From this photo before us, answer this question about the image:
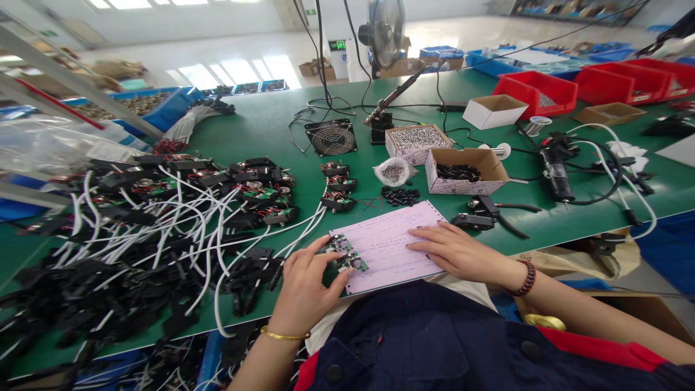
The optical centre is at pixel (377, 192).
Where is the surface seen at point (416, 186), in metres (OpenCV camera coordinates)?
(0.098, -0.020, 0.439)

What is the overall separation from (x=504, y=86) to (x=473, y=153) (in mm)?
473

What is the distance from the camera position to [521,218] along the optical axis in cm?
37.9

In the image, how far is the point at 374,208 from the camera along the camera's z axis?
1.327 ft

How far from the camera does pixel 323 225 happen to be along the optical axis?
1.241 ft

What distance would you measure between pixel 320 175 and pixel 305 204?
119 mm

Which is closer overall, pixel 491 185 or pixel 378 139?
pixel 491 185

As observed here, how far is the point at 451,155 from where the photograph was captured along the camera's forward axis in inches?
16.90

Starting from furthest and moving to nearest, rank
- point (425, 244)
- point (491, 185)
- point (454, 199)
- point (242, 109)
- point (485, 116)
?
point (242, 109) → point (485, 116) → point (454, 199) → point (491, 185) → point (425, 244)

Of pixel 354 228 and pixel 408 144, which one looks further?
pixel 408 144

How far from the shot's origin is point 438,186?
0.378m

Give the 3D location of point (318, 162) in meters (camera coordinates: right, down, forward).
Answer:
(-0.176, -0.118, 0.520)

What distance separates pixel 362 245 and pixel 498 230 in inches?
11.14

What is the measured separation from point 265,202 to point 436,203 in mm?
372

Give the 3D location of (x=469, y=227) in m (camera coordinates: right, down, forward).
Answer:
(0.176, 0.089, 0.334)

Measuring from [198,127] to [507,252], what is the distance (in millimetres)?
1141

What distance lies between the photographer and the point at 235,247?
349 mm

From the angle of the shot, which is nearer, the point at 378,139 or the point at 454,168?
the point at 454,168

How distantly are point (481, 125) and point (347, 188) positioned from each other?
52.6 cm

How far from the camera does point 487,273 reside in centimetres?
25.4

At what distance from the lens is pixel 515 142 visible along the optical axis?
0.570 metres

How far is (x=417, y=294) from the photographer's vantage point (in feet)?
1.108

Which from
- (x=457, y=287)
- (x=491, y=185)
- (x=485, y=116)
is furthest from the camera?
(x=485, y=116)
